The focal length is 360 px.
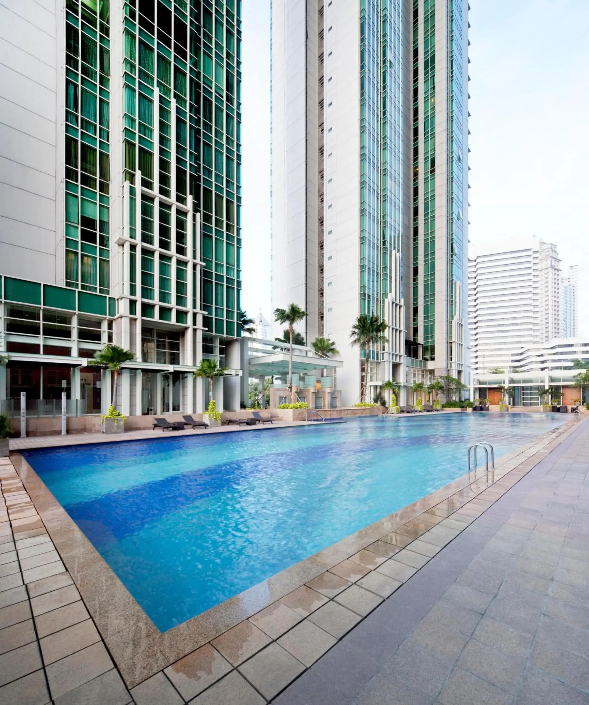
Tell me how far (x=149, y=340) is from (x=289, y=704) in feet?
80.0

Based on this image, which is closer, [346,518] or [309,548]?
[309,548]

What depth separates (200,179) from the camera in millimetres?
27906

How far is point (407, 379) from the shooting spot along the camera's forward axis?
50.7 meters

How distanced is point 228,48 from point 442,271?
4092cm

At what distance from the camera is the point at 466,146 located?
212 feet

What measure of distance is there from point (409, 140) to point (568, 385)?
2201 inches

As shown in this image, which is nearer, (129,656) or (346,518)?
(129,656)

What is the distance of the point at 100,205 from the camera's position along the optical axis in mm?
23141

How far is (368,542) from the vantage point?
4.34 meters

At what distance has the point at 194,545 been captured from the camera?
5.50 m

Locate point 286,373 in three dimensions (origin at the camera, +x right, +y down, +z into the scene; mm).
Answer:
(-981, 2445, 41938)

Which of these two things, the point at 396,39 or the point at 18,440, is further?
the point at 396,39

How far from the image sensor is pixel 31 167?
21078 mm

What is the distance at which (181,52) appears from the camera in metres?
26.2

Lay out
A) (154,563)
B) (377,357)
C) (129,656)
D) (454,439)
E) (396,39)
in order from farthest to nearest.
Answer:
1. (396,39)
2. (377,357)
3. (454,439)
4. (154,563)
5. (129,656)

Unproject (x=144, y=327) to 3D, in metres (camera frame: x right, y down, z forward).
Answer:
(-10.15, -1.66, 24.05)

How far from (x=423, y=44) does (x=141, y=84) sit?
6078 cm

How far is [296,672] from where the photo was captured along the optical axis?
226cm

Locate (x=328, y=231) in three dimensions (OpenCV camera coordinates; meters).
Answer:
(4.71, -16.57, 48.78)

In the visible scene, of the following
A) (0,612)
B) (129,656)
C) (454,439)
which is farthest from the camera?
(454,439)

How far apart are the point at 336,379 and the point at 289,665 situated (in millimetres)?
42683

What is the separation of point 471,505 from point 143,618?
500 centimetres
